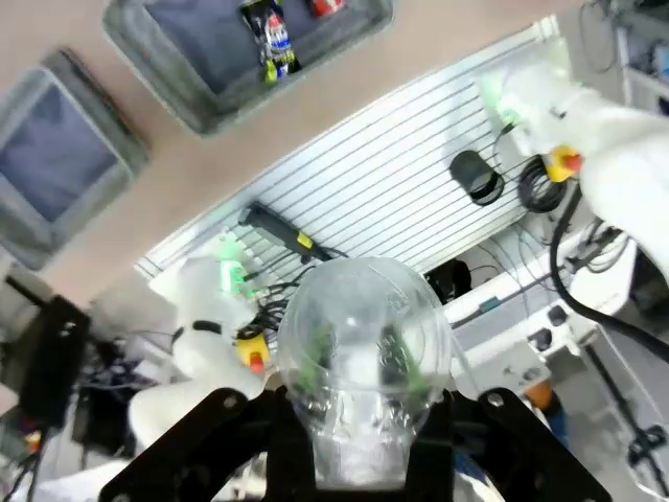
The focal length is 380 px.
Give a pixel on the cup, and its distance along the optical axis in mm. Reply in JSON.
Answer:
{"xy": [361, 350], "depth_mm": 105}

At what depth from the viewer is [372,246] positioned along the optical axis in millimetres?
869

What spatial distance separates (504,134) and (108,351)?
2.35 m

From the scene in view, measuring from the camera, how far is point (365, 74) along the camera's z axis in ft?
1.58

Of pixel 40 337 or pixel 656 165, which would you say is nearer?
pixel 656 165

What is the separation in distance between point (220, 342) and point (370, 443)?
2.005 feet

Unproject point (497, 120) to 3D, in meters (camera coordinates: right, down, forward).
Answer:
(0.323, -0.279, 0.705)

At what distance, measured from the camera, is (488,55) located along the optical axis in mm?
619

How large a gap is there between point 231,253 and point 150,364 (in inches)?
68.30

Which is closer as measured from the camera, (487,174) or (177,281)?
(487,174)

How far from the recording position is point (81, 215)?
19.84 inches

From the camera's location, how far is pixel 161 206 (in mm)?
546

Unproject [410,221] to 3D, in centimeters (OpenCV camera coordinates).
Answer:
(15.7, -7.9, 84.3)

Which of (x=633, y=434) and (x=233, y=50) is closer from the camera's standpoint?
(x=233, y=50)

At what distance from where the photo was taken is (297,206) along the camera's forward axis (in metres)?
0.77

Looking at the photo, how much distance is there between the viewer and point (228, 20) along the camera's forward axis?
39.3 centimetres

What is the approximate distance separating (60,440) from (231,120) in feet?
8.87

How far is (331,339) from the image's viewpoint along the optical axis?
0.353 ft
